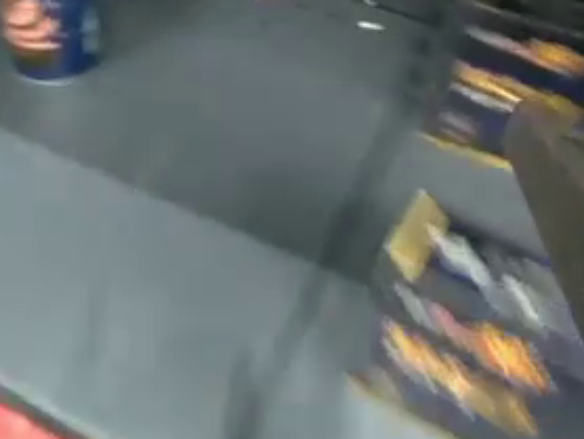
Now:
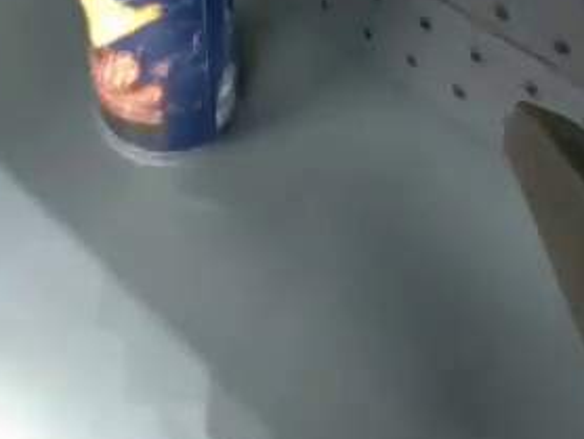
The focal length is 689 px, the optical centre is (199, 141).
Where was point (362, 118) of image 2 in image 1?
[189, 45]
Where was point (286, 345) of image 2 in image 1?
[162, 167]
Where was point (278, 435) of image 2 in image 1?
[166, 212]
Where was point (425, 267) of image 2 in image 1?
[241, 112]
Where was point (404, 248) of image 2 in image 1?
[227, 106]
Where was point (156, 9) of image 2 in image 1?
out of view
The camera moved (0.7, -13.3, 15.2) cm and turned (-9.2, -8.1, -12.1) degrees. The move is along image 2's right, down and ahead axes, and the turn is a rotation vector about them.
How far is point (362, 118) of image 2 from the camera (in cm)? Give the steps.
Match in image 1: (189, 45)
Lens distortion: small
With the camera's turn undone = (189, 45) rotated by (9.2, 8.1, 12.1) degrees = (321, -62)
Parallax in y = -62 - 118 = -180 px
Pixels from centre = -62 - 141 = -203 px
Depth = (focal length × move down - pixels from centre × move ahead) / parallax = (689 × (-13.3) - (-203) × 15.2) / (-180) = (-9163.7 - (-3085.6)) / (-180) = -6078.1 / (-180) = 33.8 cm
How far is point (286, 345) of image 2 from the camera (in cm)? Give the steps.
Match in image 1: (162, 167)
Lens distortion: small
With the camera's turn undone = (162, 167) rotated by (9.2, 8.1, 12.1) degrees = (266, 58)
Parallax in y = 58 - 345 = -287 px
Pixels from centre = 58 - 141 = -83 px
Depth = (focal length × move down - pixels from centre × move ahead) / parallax = (689 × (-13.3) - (-83) × 15.2) / (-287) = (-9163.7 - (-1261.6)) / (-287) = -7902.1 / (-287) = 27.5 cm
